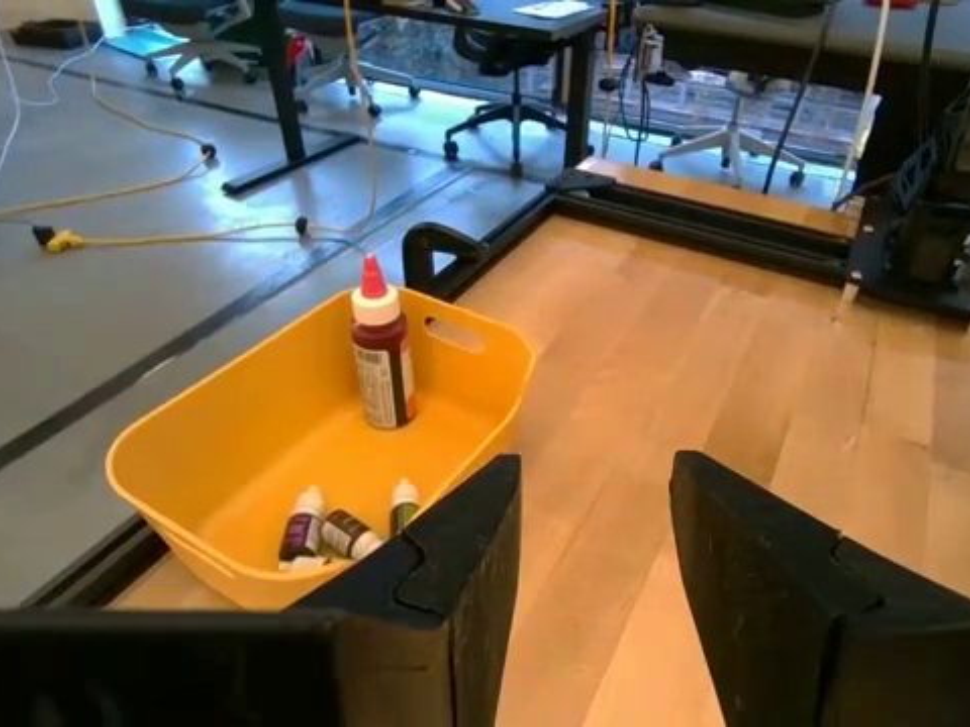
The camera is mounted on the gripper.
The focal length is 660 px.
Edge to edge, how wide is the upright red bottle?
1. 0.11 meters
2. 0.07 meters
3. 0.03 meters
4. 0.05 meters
3. 0.03 meters
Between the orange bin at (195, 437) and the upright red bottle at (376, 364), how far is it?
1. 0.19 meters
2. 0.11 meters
2. 0.11 meters
